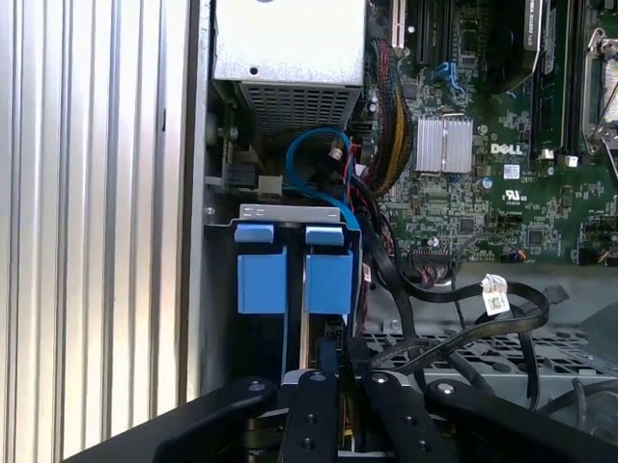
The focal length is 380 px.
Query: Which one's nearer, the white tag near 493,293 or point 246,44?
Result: Point 246,44
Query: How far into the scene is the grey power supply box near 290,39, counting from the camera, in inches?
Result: 6 inches
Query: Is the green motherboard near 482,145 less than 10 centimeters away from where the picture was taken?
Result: No
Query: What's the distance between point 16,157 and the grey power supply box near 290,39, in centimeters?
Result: 29 centimeters
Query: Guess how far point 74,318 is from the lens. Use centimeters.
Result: 32 centimeters
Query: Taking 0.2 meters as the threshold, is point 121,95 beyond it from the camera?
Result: Yes
